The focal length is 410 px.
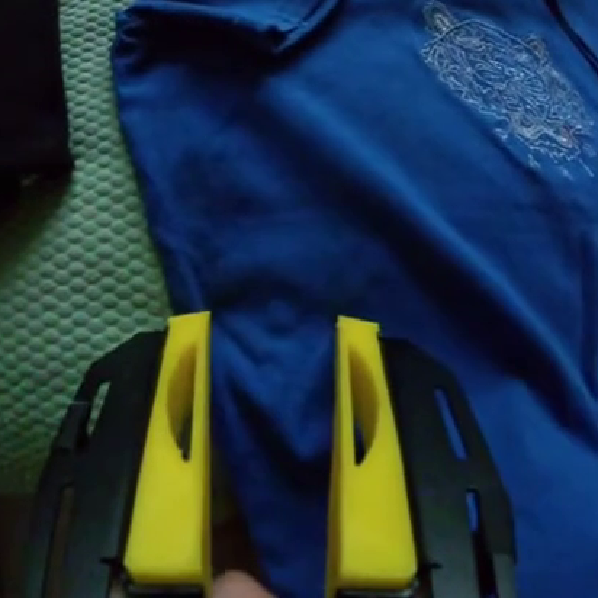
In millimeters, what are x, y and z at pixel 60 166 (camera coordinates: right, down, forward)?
(-146, -86, 222)

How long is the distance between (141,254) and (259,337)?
8.9cm

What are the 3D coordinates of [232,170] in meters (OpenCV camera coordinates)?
(-0.040, -0.081, 0.248)

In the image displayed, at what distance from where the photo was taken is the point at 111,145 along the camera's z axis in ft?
0.804

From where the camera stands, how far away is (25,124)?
0.199 metres

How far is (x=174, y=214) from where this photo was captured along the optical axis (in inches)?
9.40

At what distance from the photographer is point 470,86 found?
0.998 feet

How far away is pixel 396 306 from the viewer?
0.839 ft

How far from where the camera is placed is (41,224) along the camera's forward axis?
0.744ft

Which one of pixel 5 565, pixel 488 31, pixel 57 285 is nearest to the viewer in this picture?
pixel 57 285

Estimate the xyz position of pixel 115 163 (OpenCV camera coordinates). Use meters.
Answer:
(-0.118, -0.091, 0.244)

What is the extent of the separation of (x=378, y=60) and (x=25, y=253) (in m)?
0.288

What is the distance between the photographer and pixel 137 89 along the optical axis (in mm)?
249

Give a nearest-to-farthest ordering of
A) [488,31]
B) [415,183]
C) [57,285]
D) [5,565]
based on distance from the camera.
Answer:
[57,285], [415,183], [488,31], [5,565]

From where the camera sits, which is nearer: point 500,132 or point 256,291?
point 256,291

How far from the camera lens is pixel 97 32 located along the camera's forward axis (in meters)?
0.255

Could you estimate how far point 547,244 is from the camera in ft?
0.907

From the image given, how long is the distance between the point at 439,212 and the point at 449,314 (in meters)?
0.069

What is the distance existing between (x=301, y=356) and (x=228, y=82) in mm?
191

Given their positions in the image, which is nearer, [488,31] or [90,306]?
[90,306]

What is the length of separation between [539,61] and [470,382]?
0.336m

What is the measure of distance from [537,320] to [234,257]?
0.215 meters

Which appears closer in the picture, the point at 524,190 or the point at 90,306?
the point at 90,306
